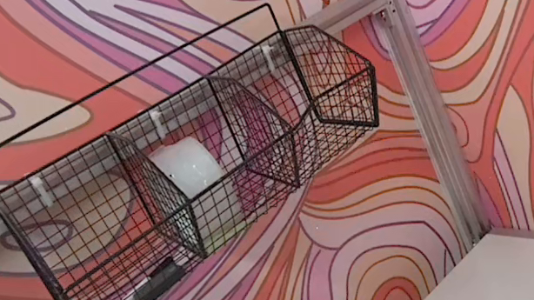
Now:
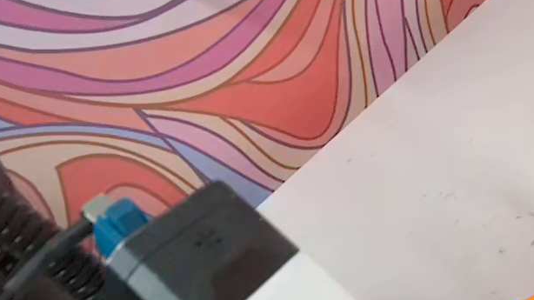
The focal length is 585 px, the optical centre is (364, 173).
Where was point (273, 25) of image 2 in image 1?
out of view
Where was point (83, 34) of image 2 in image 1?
out of view
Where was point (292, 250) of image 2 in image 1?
moved
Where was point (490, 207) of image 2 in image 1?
out of view
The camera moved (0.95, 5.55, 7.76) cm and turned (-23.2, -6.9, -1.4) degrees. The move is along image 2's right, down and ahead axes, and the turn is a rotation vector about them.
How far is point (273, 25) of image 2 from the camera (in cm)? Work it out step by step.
Same point in image 1: out of view, so can't triangulate
Depth ≈ 65.7 cm
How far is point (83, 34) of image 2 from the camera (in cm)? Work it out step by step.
Same point in image 1: out of view, so can't triangulate
Depth ≈ 56.5 cm
